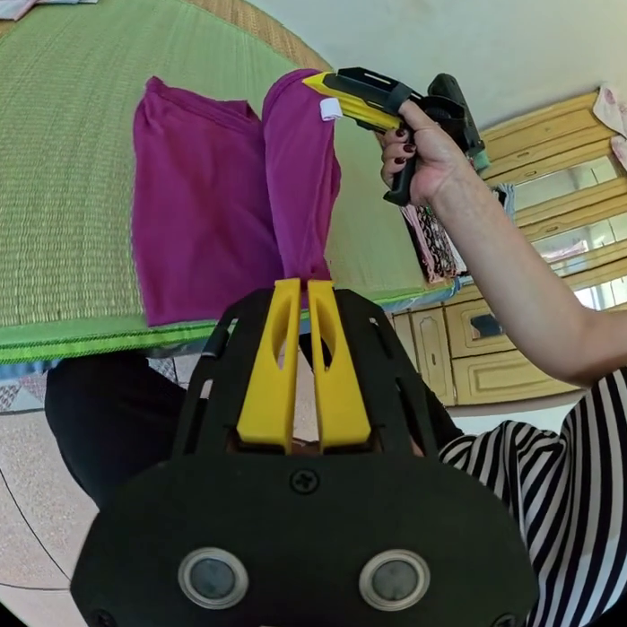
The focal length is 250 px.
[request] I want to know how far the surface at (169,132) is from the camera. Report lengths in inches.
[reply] 10.1
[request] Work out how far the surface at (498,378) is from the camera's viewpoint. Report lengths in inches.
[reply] 66.3
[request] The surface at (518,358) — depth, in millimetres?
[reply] 1574
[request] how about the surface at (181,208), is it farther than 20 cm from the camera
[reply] Yes
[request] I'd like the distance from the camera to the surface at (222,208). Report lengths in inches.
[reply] 12.3
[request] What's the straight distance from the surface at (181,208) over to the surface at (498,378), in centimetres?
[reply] 228.3
